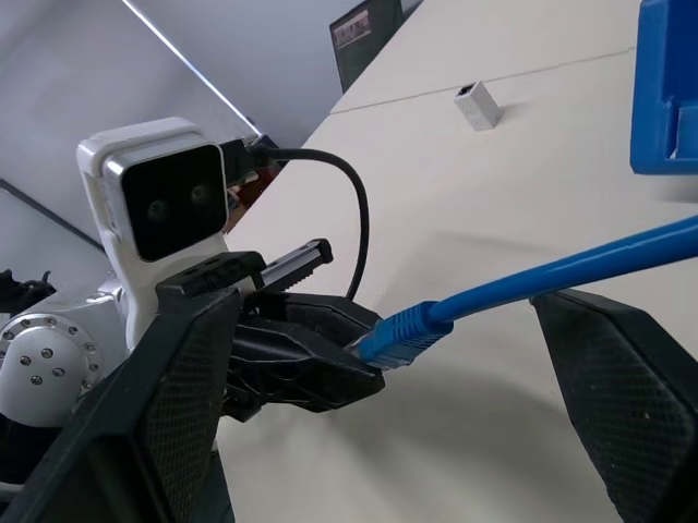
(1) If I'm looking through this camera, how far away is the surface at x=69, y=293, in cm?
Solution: 24.5 centimetres or so.
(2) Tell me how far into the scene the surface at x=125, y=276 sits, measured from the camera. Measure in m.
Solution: Depth: 0.155 metres.
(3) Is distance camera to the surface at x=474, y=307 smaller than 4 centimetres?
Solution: no
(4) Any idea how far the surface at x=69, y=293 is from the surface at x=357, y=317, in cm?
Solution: Around 19.4 centimetres, point to point.
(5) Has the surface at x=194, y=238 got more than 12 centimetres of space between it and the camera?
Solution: yes
